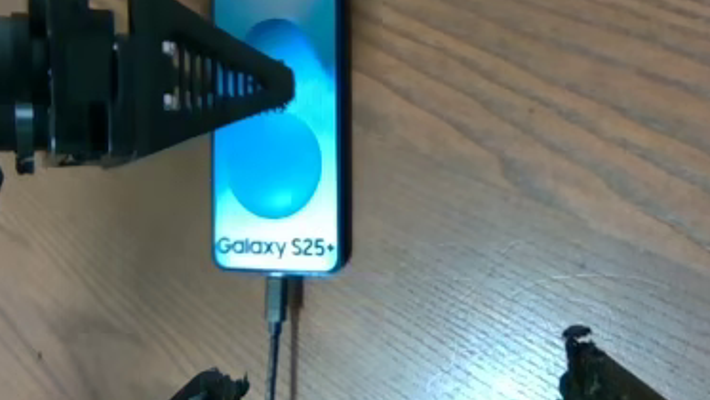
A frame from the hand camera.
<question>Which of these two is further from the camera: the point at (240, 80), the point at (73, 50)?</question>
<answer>point at (240, 80)</answer>
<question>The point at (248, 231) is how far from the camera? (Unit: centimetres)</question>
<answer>33.3</answer>
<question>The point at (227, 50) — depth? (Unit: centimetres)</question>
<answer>25.9</answer>
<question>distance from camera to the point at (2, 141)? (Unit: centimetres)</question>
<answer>24.3</answer>
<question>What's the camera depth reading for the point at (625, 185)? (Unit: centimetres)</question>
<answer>23.6</answer>
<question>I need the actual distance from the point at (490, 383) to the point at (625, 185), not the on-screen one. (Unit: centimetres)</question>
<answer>10.2</answer>
